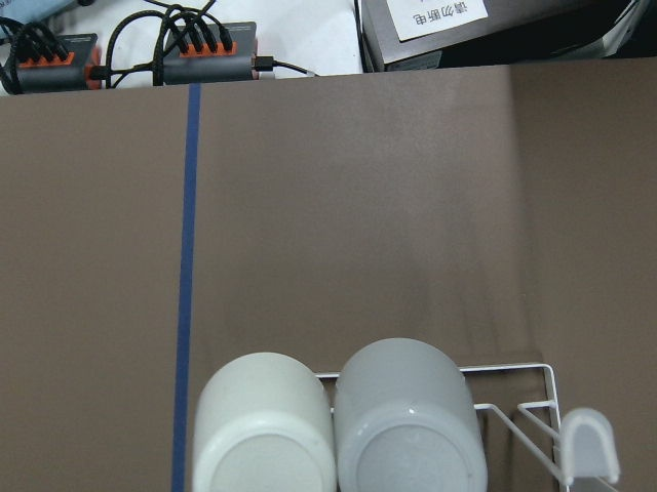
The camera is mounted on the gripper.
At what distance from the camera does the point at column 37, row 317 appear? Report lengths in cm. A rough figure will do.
The depth is 38 cm.
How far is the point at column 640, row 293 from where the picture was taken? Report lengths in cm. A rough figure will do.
Roughly 34 cm from the viewpoint.
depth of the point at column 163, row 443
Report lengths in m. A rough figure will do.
I'd estimate 0.35 m.
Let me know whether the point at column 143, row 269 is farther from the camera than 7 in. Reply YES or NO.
YES
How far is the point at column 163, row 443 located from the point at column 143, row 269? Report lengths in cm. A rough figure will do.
~13 cm
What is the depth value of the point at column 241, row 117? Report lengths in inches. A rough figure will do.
It's 15 in away.
